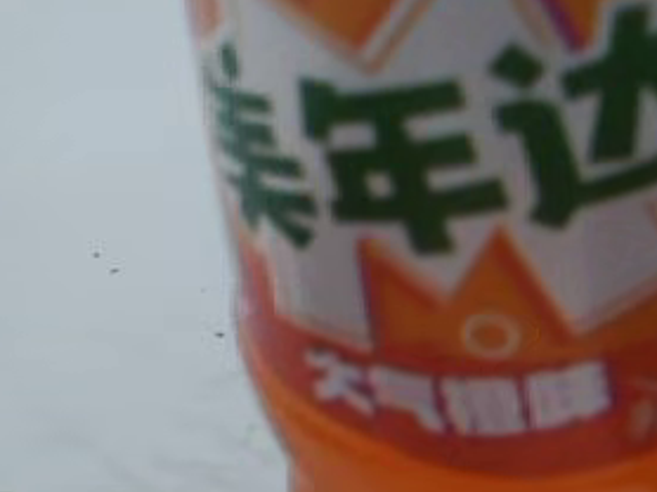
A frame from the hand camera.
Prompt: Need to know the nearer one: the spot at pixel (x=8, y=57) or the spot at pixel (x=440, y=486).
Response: The spot at pixel (x=440, y=486) is closest.

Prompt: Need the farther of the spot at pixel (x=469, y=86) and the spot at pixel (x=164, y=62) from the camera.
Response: The spot at pixel (x=164, y=62) is further away.

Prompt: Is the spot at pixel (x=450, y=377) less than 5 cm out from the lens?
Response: No.

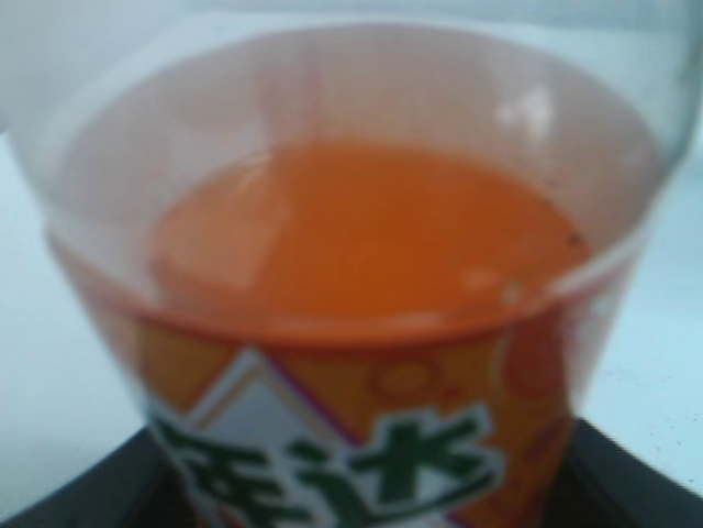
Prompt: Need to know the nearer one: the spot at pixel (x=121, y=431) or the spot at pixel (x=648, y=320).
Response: The spot at pixel (x=121, y=431) is closest.

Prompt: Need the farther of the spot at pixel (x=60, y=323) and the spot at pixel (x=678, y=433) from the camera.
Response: The spot at pixel (x=60, y=323) is further away.

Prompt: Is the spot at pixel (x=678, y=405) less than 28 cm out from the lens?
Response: Yes.

